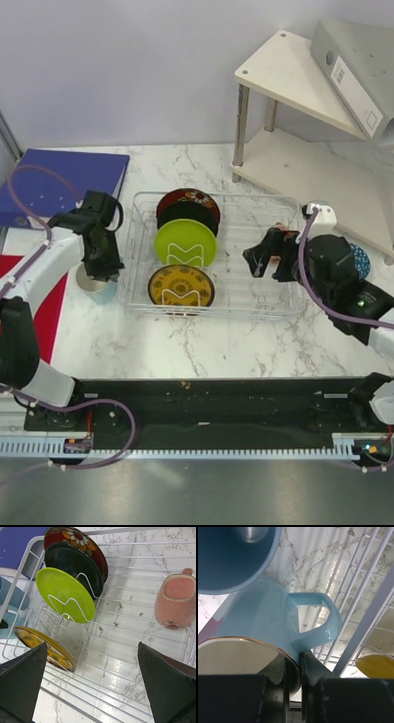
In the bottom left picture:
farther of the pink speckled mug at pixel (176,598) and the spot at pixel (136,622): spot at pixel (136,622)
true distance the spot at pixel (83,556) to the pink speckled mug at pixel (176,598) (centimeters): 18.3
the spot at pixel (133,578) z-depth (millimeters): 370
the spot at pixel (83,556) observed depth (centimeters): 29.9
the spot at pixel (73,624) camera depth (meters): 0.407
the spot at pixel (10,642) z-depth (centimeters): 49.1
